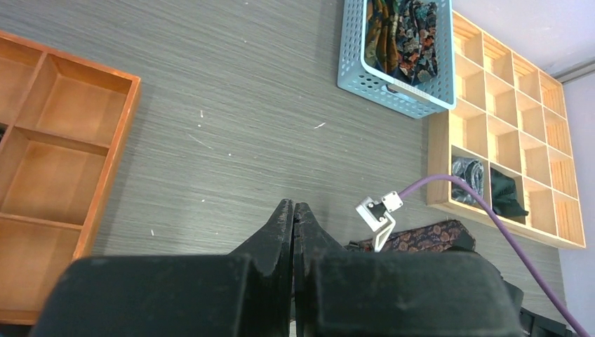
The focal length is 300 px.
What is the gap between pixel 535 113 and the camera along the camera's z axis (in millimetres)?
732

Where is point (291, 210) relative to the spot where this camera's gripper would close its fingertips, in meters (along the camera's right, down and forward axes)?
(0.000, -0.001, -0.024)

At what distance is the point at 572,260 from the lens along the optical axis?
70.3 cm

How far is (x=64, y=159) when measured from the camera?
0.331 metres

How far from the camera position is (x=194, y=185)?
1.277ft

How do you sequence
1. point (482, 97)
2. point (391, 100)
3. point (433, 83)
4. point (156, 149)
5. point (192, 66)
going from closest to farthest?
point (156, 149), point (192, 66), point (391, 100), point (433, 83), point (482, 97)

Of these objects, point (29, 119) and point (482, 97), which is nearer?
point (29, 119)

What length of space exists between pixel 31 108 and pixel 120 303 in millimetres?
383

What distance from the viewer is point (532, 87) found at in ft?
2.491

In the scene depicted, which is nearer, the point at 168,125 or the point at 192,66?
the point at 168,125

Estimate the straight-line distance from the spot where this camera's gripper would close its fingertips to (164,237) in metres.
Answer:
0.270

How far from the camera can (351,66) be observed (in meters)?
0.488

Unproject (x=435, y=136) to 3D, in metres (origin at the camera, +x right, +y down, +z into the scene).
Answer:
(0.269, -0.066, 0.587)

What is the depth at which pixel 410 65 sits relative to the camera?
59.4 centimetres

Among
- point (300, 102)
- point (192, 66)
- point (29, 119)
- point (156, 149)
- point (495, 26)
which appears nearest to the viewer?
point (29, 119)

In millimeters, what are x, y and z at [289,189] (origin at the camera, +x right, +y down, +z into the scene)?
(-11, 28, 446)

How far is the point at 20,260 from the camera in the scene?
297mm

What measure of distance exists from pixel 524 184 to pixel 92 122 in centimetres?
80.4

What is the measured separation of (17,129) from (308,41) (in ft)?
1.365

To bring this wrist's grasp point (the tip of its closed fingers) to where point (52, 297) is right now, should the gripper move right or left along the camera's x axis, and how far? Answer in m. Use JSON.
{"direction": "left", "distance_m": 0.024}

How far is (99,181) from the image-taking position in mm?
303

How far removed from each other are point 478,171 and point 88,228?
0.594 metres

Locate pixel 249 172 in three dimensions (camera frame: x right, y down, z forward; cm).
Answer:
(-6.7, 0.3, 42.5)

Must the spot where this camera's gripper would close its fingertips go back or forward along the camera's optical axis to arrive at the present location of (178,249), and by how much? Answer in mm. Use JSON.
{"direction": "forward", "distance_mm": 215}

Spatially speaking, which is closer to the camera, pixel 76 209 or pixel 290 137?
pixel 76 209

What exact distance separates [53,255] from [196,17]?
1.166ft

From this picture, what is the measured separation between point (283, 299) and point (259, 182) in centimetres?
36.7
